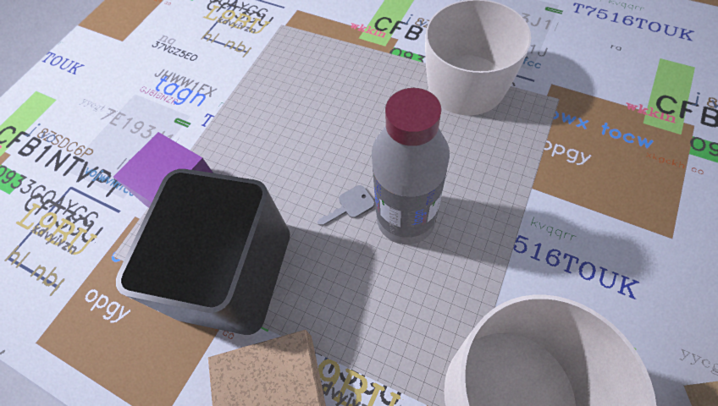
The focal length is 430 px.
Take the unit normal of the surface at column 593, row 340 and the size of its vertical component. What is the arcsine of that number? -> Around 1 degree
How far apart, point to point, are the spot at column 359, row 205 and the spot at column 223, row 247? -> Around 0.115 m
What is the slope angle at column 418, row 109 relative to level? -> Around 0 degrees
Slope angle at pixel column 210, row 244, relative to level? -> Around 0 degrees
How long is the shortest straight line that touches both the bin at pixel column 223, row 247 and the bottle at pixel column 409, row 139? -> Around 0.072 m
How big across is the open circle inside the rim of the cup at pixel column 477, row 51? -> Around 0.083 m
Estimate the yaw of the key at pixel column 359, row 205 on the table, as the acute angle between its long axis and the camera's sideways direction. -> Around 31 degrees
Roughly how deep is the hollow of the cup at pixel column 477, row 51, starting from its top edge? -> Around 0.057 m
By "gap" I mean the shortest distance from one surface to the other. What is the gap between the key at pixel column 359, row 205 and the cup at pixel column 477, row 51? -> Around 0.109 m
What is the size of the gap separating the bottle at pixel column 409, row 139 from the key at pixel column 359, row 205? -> Around 0.004 m
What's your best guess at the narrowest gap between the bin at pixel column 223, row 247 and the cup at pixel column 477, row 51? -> Around 0.174 m
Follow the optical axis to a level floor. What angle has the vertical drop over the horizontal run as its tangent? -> Around 62 degrees
